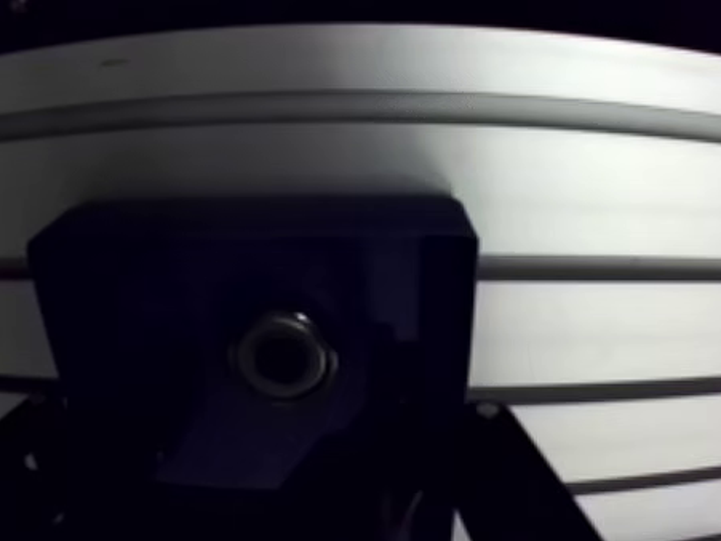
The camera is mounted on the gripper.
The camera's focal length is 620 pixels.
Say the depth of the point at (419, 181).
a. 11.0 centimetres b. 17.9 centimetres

b

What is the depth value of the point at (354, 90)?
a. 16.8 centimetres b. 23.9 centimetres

a

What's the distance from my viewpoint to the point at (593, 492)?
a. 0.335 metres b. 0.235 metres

b

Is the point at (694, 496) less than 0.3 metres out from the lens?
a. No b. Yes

b

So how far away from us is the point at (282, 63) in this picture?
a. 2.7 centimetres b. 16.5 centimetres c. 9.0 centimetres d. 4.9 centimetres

b

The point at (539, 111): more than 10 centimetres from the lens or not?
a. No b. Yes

b

